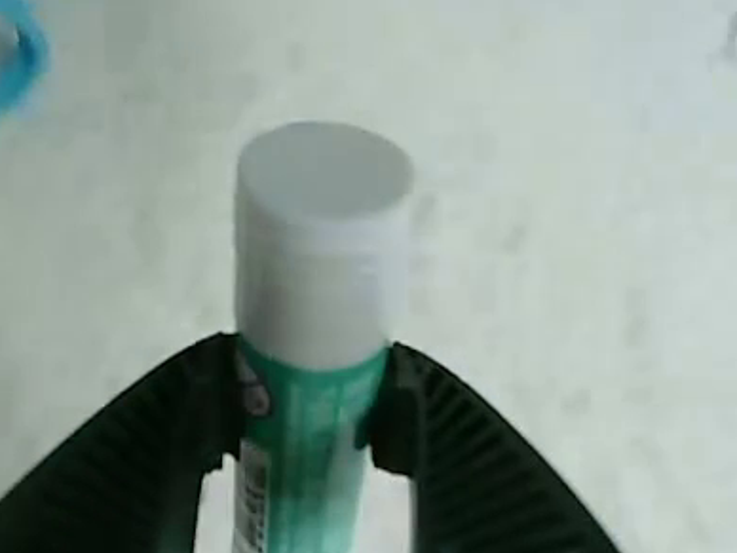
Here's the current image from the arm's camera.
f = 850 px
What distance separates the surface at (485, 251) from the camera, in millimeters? about 281 mm
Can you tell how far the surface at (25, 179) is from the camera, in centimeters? about 26.8 cm
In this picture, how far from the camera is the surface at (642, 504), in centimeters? about 28.4 cm
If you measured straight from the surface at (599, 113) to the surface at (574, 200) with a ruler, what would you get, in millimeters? about 30 mm
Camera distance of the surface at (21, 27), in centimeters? about 26.5 cm
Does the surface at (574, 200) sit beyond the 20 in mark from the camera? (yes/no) no
